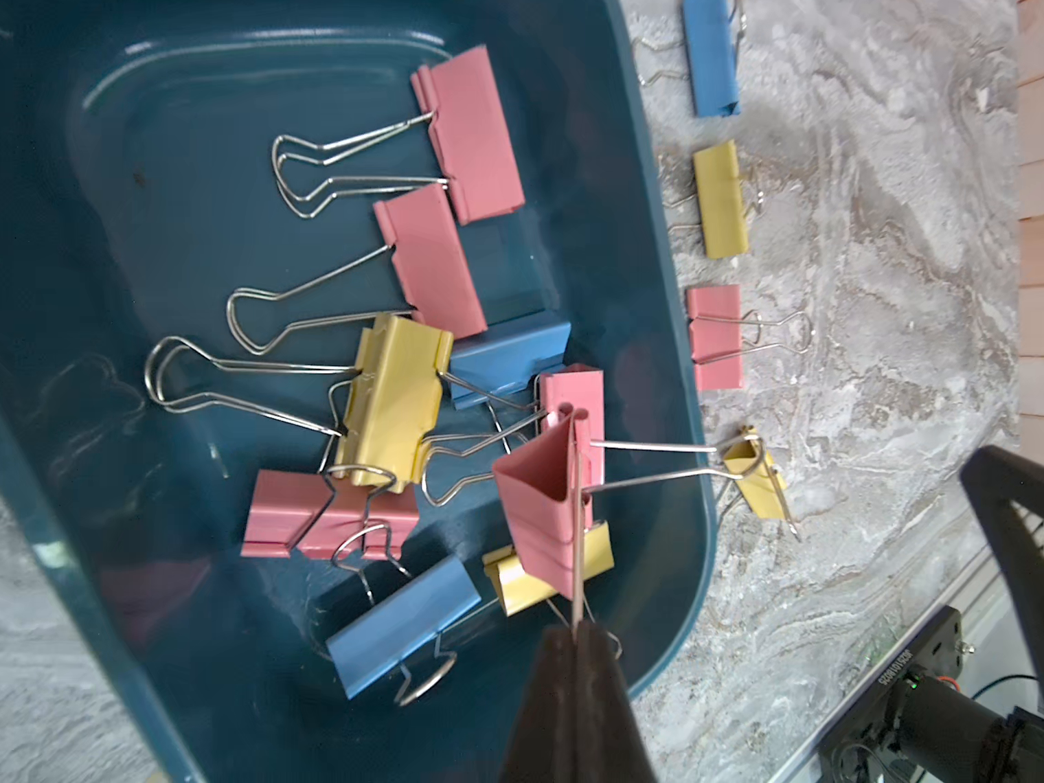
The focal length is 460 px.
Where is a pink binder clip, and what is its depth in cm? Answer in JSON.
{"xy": [455, 88], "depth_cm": 15.5}
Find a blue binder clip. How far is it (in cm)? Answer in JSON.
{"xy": [422, 609], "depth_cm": 16.9}
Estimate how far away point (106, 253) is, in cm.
12.8
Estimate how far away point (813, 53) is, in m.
0.271
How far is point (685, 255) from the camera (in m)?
0.239
